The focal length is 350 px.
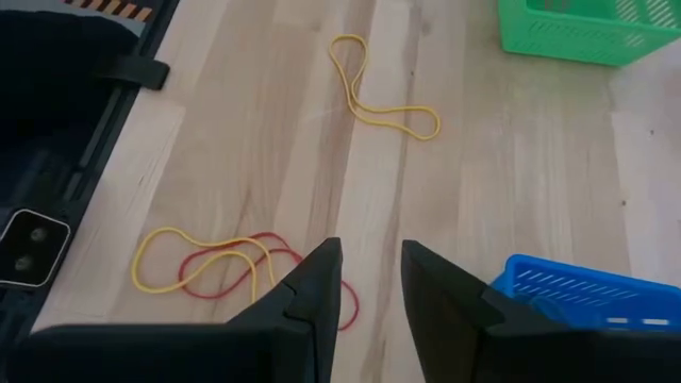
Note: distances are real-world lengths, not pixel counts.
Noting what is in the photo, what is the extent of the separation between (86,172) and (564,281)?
13.64 inches

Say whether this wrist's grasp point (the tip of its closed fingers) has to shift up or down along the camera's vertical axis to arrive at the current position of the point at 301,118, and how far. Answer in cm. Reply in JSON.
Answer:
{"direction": "up", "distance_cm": 8.0}

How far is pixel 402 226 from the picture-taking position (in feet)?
0.870

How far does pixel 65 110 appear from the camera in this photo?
0.909 ft

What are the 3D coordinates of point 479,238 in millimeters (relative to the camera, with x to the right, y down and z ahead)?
(107, 36, 266)

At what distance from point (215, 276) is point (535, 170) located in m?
0.270

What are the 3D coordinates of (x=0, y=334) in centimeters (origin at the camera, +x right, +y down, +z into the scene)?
(-21.9, 9.1, 21.9)

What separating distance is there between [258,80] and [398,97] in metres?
0.124

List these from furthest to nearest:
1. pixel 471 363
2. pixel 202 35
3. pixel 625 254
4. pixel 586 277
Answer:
pixel 202 35, pixel 625 254, pixel 586 277, pixel 471 363

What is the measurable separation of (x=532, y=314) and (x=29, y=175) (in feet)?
0.926

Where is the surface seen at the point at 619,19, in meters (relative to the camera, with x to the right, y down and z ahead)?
(0.284, -0.176, 0.349)

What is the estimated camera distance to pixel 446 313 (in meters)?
0.072

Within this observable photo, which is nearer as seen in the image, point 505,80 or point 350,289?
point 350,289

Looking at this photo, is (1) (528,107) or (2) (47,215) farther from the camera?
(1) (528,107)

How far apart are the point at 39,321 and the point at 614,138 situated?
1.548 feet

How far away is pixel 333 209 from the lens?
266 mm

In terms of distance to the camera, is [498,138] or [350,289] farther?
[498,138]

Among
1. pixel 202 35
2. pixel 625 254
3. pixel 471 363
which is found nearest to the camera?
pixel 471 363

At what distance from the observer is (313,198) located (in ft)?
0.877

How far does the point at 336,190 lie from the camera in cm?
27.1

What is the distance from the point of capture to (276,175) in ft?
0.891

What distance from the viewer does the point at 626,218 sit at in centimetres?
28.2

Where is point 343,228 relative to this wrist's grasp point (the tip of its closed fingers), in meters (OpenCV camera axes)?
(-0.009, 0.009, 0.152)

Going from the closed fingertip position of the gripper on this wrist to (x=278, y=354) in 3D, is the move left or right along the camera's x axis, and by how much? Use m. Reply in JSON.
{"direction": "left", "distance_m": 0.017}

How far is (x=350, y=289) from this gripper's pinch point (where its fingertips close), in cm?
14.6

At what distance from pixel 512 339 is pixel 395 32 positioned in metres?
0.332

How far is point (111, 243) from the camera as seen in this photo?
0.801ft
